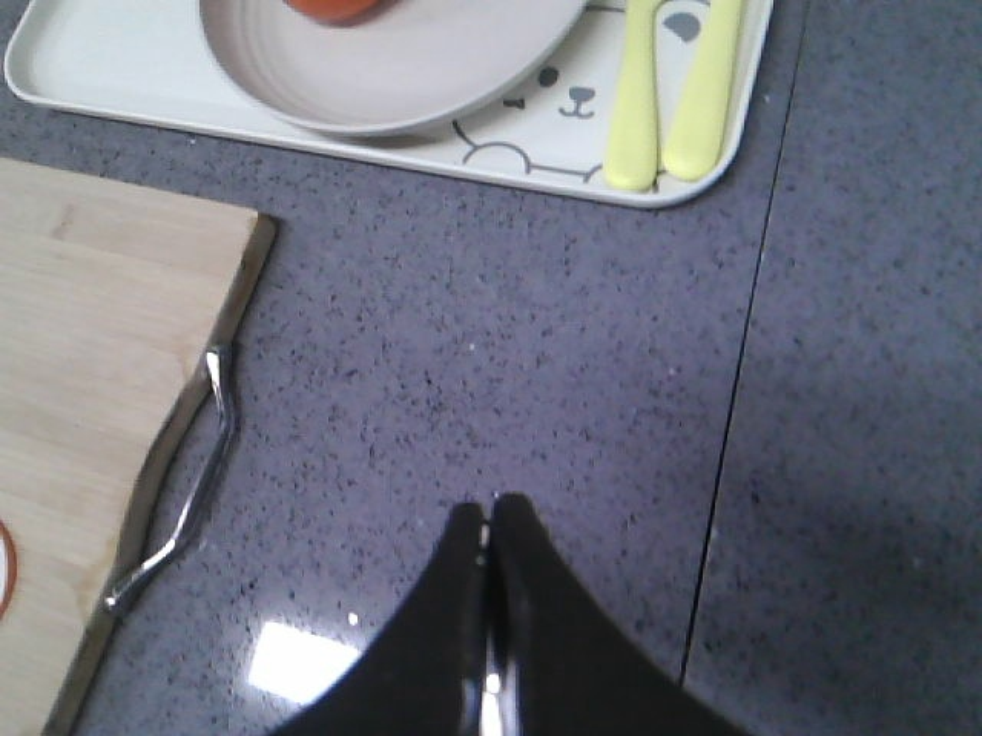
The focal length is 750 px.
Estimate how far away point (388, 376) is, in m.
0.32
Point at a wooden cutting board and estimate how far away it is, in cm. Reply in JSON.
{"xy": [125, 276], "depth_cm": 34.2}
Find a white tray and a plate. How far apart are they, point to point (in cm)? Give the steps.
White tray: at (125, 60), depth ≈ 40.0 cm
Plate: at (404, 69), depth ≈ 36.6 cm
Difference across the image ≈ 15.1 cm
Depth difference = 40.0 - 36.6 = 3.4 cm
Distance = √(difference across the image² + depth difference²) = √(15.1² + 3.4²) = 15.5 cm
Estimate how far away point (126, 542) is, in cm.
30.6
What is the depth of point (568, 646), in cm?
7.4
